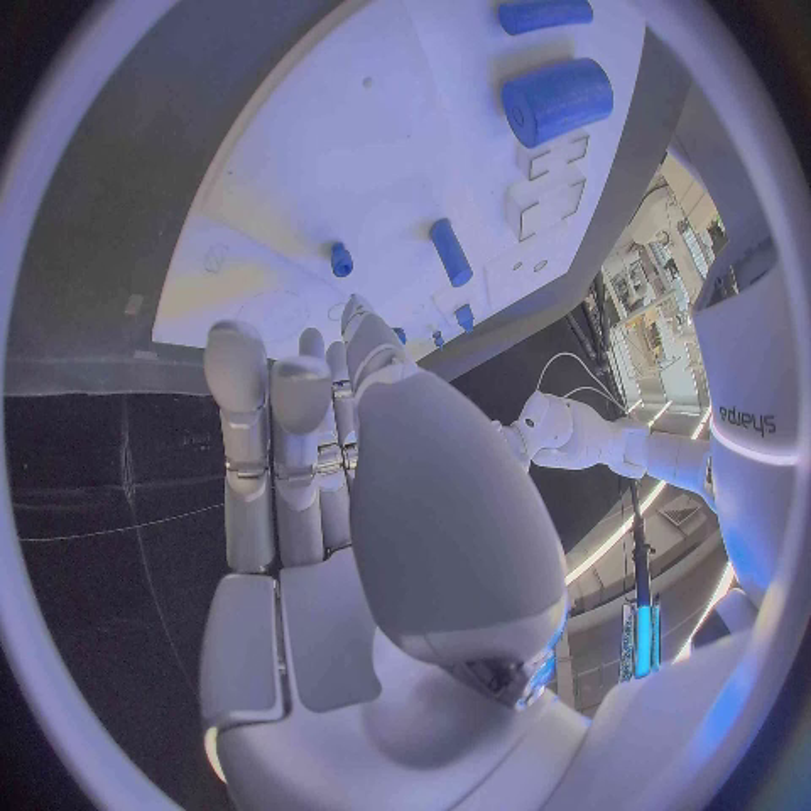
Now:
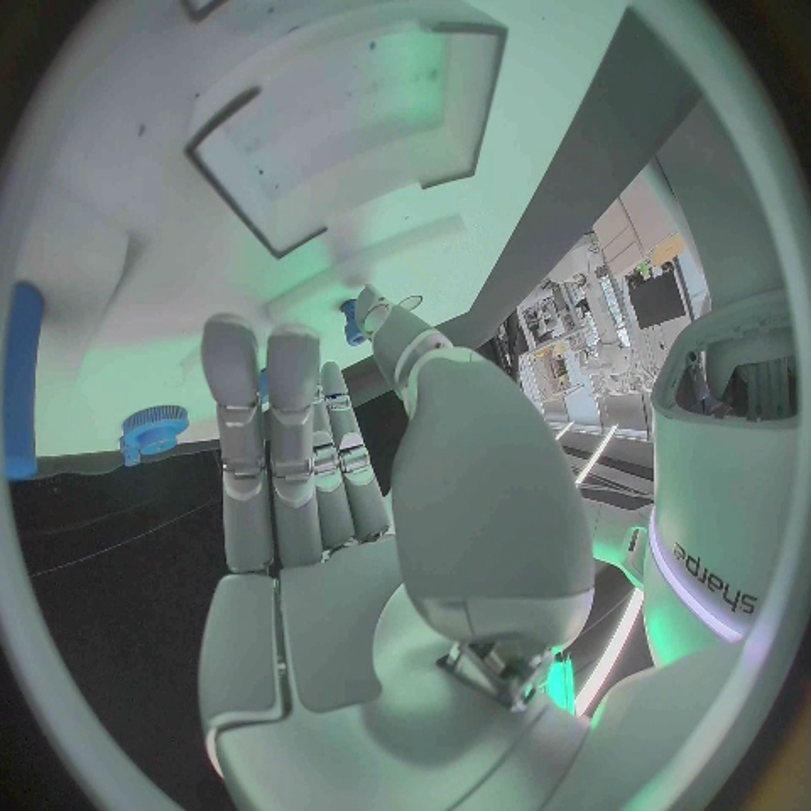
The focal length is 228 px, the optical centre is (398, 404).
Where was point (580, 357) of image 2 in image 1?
[673, 325]
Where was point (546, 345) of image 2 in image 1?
[636, 314]
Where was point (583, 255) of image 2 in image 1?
[663, 211]
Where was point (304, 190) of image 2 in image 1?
[533, 223]
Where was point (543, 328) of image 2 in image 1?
[633, 296]
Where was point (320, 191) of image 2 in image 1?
[536, 223]
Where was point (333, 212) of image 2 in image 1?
[536, 228]
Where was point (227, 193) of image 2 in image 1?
[519, 222]
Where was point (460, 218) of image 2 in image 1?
[565, 221]
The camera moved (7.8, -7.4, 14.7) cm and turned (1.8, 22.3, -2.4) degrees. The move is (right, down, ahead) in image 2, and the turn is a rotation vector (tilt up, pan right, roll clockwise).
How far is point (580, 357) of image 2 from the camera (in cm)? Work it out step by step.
Match in image 1: (673, 325)
Lens distortion: too large to triangulate
Estimated depth ≈ 268.2 cm
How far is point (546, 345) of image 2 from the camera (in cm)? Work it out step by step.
Match in image 1: (636, 314)
Lens distortion: too large to triangulate
Estimated depth ≈ 254.4 cm
